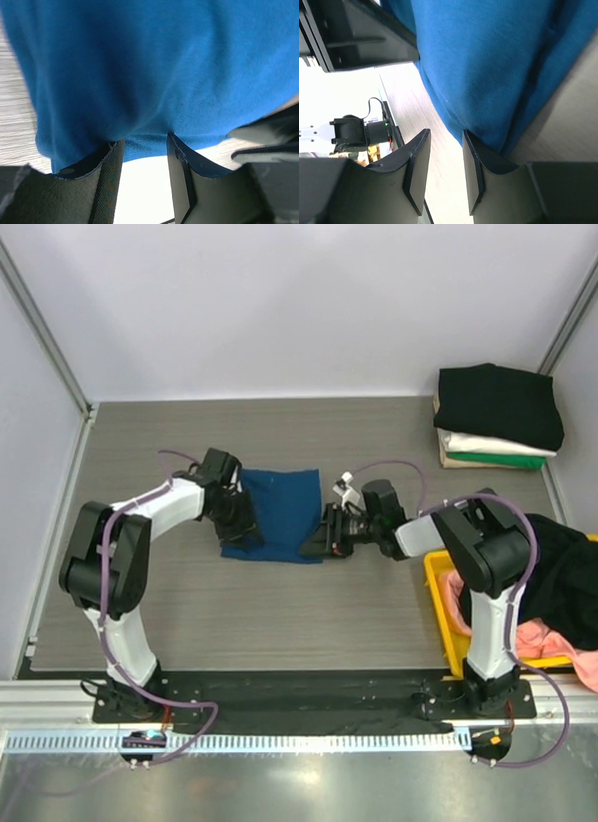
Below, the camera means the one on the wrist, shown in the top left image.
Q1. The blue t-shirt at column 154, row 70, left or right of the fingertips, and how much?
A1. right 0.6 cm

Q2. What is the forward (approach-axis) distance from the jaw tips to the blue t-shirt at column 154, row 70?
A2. 1.6 cm

